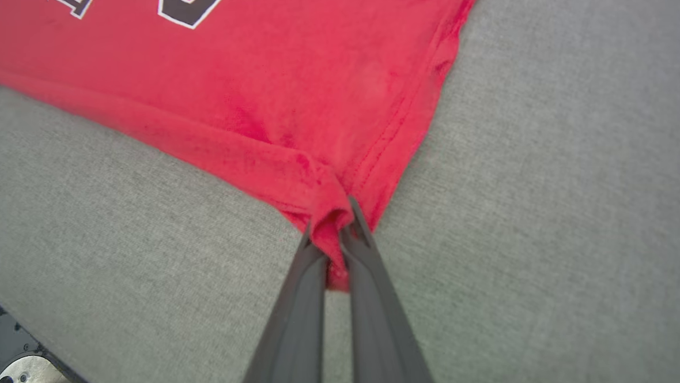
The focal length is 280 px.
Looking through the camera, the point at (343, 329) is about 13 centimetres away.
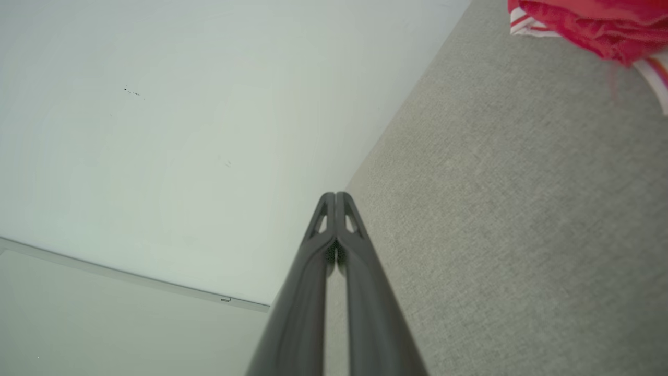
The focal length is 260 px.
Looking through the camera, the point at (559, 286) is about 12 centimetres away.
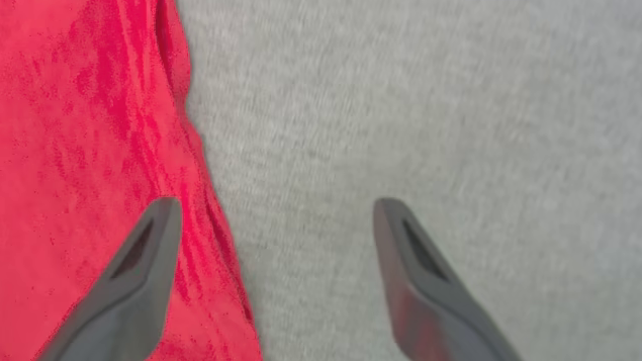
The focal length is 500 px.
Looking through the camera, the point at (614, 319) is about 19 centimetres away.
